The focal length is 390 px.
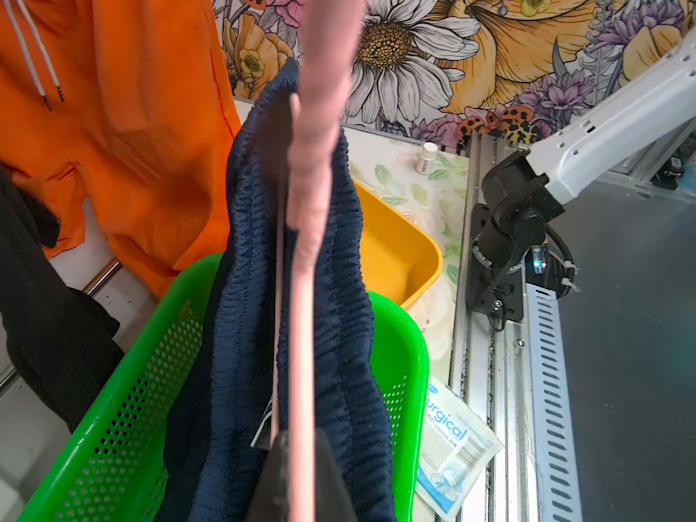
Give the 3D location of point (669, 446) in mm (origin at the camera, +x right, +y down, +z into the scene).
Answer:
(338, 183, 472)

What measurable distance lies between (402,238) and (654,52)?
496 mm

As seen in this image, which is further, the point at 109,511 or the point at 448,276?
the point at 448,276

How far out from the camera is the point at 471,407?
18.36 inches

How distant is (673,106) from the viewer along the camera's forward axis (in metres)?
0.41

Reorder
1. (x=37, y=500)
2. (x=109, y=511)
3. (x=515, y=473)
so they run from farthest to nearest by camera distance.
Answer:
(x=515, y=473) → (x=109, y=511) → (x=37, y=500)

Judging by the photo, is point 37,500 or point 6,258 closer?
point 6,258

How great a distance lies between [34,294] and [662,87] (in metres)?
0.57

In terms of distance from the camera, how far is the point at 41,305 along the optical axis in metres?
0.23

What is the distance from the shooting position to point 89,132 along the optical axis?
0.42 meters

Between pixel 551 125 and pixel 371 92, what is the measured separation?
0.34 metres

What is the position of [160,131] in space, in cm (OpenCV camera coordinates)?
(-18.4, -11.9, 35.5)

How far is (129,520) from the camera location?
13.59 inches

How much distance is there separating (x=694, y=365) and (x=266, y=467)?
636 mm

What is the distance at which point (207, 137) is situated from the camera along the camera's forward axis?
377mm

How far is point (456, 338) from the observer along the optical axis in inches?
20.35

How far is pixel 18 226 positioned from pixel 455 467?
16.57 inches

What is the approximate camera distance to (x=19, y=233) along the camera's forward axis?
8.36 inches

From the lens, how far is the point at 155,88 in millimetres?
323

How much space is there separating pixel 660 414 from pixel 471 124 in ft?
1.74

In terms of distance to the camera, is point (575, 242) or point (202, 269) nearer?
point (202, 269)

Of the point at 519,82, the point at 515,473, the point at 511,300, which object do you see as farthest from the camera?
the point at 519,82

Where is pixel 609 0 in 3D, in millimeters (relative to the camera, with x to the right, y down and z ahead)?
(389, -369, 614)
